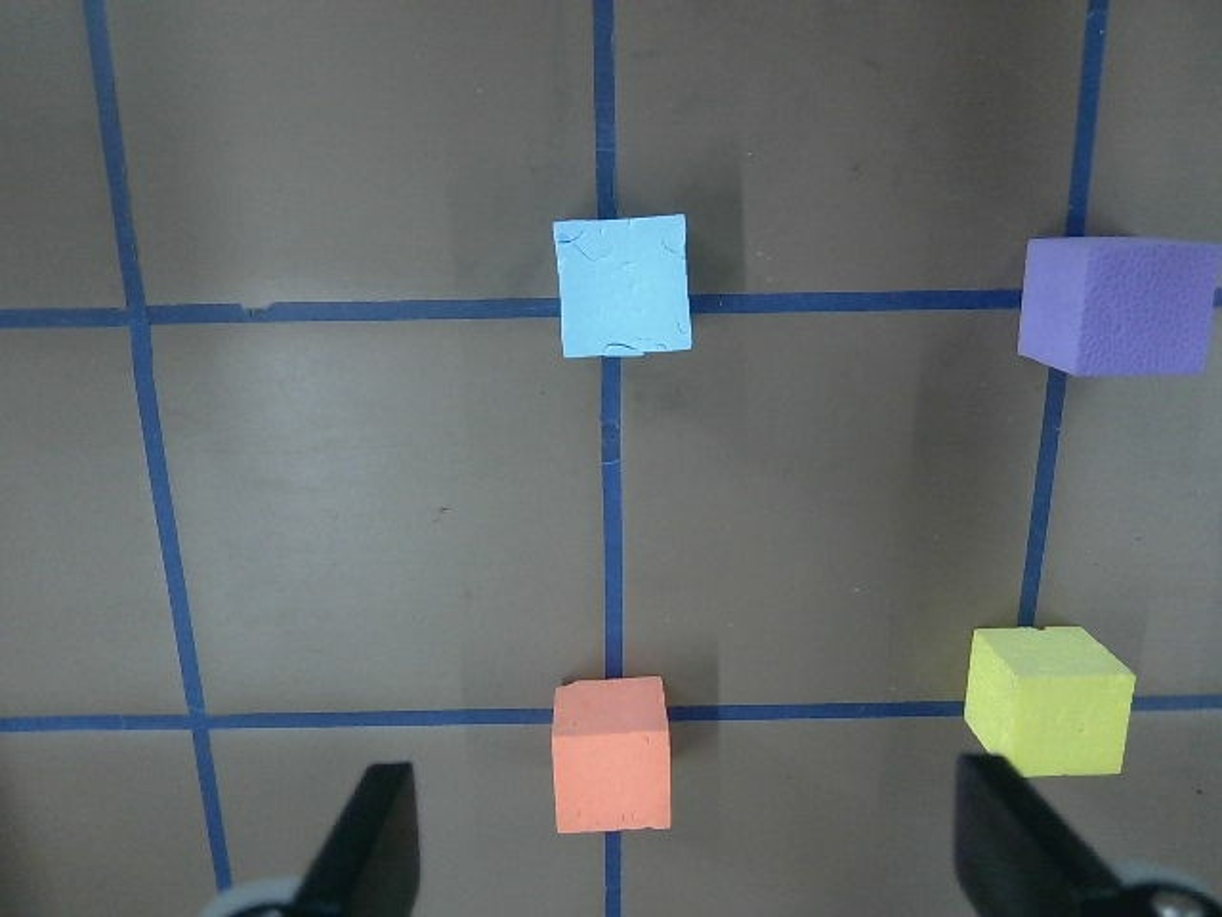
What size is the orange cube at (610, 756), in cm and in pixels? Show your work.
Actual size ≈ 7.8 cm
Endpoints: (607, 680), (614, 829)
Size in the image = sqrt((614 - 607)^2 + (829 - 680)^2) = 149 px
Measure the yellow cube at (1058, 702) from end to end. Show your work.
Actual size ≈ 8.4 cm
Endpoints: (967, 702), (1131, 702)
Size in the image = 1131 - 967 = 164 px
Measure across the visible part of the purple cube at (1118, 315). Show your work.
Actual size ≈ 6.1 cm
Endpoints: (1115, 375), (1123, 238)
Size in the image = sqrt((1123 - 1115)^2 + (375 - 238)^2) = 137 px
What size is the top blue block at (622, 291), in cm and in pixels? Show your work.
Actual size ≈ 6.0 cm
Endpoints: (619, 220), (626, 355)
Size in the image = sqrt((626 - 619)^2 + (355 - 220)^2) = 135 px
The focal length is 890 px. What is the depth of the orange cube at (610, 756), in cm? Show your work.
Depth = focal length * actual size / size in the image = 890 * 7.8 / 149 = 46.6 cm
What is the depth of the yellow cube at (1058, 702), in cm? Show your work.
Depth = focal length * actual size / size in the image = 890 * 8.4 / 164 = 45.6 cm
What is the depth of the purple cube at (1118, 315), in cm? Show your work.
Depth = focal length * actual size / size in the image = 890 * 6.1 / 137 = 39.6 cm
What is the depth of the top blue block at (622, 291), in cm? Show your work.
Depth = focal length * actual size / size in the image = 890 * 6.0 / 135 = 39.6 cm
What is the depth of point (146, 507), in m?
0.486
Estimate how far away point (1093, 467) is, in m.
0.483
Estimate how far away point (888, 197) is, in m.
0.445
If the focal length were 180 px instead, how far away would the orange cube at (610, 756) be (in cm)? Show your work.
Depth = focal length * actual size / size in the image = 180 * 7.8 / 149 = 9.4 cm
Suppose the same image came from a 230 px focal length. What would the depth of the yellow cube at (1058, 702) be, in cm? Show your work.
Depth = focal length * actual size / size in the image = 230 * 8.4 / 164 = 11.8 cm
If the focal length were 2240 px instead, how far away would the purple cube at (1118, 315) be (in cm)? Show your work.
Depth = focal length * actual size / size in the image = 2240 * 6.1 / 137 = 99.7 cm
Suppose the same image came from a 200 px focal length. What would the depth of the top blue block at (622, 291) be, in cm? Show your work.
Depth = focal length * actual size / size in the image = 200 * 6.0 / 135 = 8.9 cm
